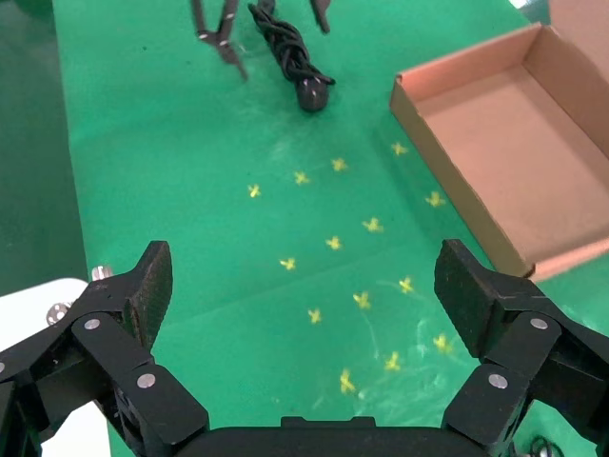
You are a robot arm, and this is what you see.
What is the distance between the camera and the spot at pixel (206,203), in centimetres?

38.6 centimetres

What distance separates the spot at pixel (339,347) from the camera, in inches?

13.1 inches

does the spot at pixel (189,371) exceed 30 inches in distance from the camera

nope

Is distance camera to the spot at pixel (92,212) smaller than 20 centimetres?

nope

